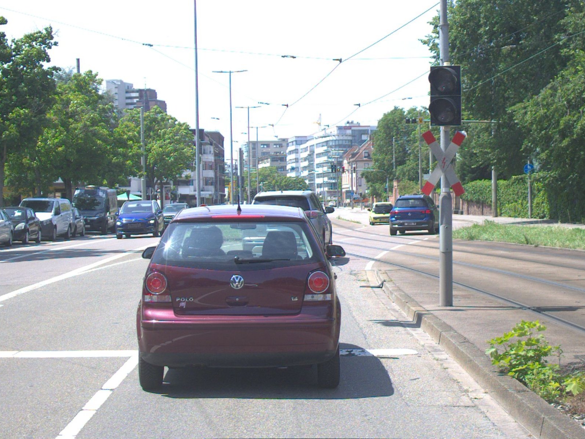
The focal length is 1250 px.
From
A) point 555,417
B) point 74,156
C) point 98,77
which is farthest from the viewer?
point 98,77

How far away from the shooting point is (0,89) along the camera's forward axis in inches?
2273

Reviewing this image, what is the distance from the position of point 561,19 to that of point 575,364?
4889 cm

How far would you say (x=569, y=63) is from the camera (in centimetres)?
5658

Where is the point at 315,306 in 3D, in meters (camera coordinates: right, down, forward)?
(0.17, 0.64, 9.26)

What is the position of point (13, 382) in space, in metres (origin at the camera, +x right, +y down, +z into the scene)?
(-2.35, 1.36, 10.56)

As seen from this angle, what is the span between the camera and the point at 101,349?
12.9 m

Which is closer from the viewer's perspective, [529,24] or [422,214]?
[422,214]

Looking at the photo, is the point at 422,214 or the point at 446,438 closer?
the point at 446,438

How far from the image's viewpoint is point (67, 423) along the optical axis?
28.3ft

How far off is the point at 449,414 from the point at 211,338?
1.80 m

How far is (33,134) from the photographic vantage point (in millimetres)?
58251

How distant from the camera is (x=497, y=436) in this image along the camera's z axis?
8.25m

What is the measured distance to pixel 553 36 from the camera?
57.2m

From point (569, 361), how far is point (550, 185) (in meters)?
59.7

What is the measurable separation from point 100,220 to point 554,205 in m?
24.5

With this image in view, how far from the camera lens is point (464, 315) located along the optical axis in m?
14.9

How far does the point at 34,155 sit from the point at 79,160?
11.7 m

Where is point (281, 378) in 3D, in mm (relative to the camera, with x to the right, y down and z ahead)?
(-80, 1162, 9226)

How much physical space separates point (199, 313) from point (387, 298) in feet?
32.6

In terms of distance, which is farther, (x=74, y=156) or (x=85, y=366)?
(x=74, y=156)

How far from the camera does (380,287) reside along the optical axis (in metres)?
21.1

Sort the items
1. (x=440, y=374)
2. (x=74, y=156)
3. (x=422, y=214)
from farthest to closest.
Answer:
(x=74, y=156), (x=422, y=214), (x=440, y=374)
